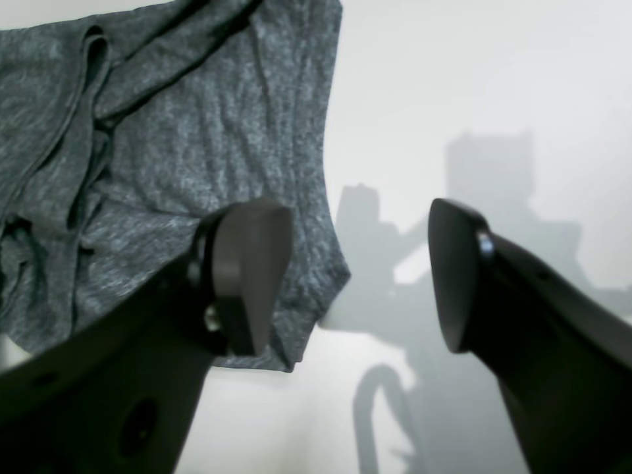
For pixel (525, 147) versus pixel (36, 198), closer to the camera is pixel (525, 147).
A straight line from pixel (523, 86) to pixel (450, 398) would be 183mm long.
Going straight from pixel (562, 180) to pixel (582, 260) covers 45mm.
Pixel (480, 72) sits 202mm from the camera.
The Euclidean distance from pixel (480, 72) to pixel (525, 147) measures 51mm.
